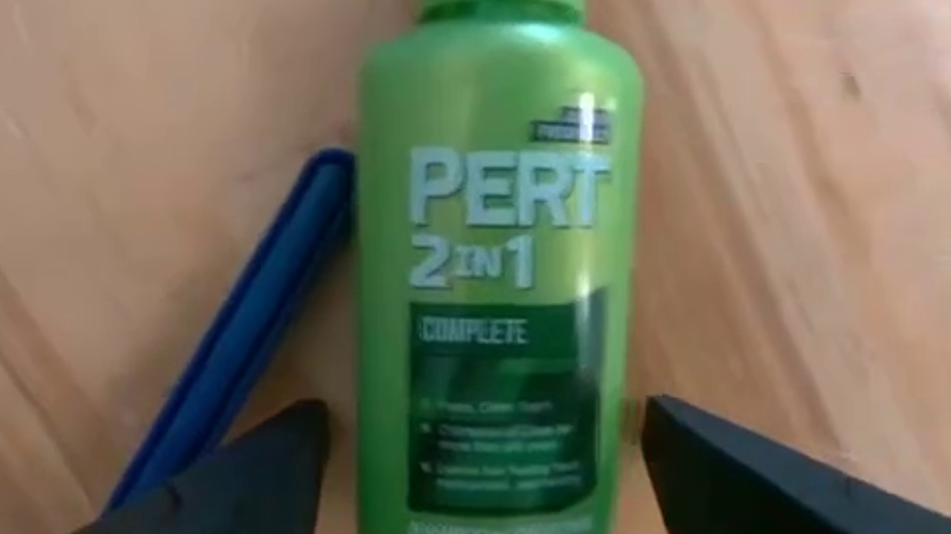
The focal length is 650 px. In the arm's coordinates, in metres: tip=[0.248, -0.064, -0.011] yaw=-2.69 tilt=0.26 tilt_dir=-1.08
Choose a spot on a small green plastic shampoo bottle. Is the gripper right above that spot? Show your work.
Small green plastic shampoo bottle: at (496, 272)
Where the gripper would land: (496, 418)
Error right in the image ≈ -0.003 m
Error up in the image ≈ 0.026 m
Image right, in the arm's axes = (cos(yaw), sin(yaw)) = (cos(-2.69), sin(-2.69)) = (-0.900, -0.436)
Image up, in the arm's axes = (-sin(yaw), cos(yaw)) = (0.436, -0.900)
Move = error right × image right + error up × image up = -0.003 × (-0.900, -0.436) + 0.026 × (0.436, -0.900) = (0.014, -0.022) m
Goal = tip + move = (0.248, -0.064) + (0.014, -0.022) = (0.262, -0.086) m
Distance to move = √(0.014² + (-0.022)²) = 0.026 m
Lined up (within 0.02 m)? 0.026 ≥ 0.02, so no
